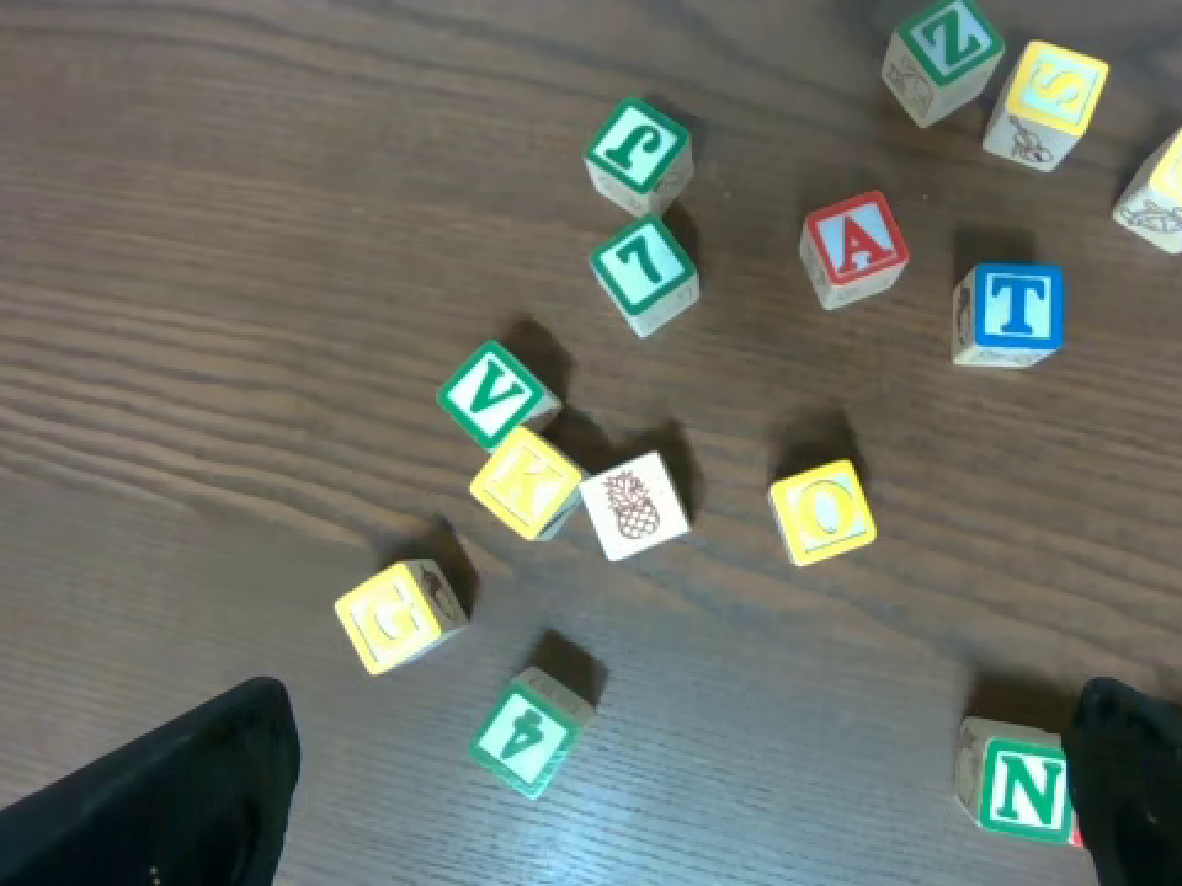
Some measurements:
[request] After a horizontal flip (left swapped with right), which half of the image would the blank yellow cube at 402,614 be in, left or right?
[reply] right
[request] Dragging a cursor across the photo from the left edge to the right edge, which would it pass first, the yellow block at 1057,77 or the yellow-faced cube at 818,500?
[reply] the yellow-faced cube
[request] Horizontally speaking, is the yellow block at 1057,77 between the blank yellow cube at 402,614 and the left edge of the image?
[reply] no
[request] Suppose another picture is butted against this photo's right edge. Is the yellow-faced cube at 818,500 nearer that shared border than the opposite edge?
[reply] yes
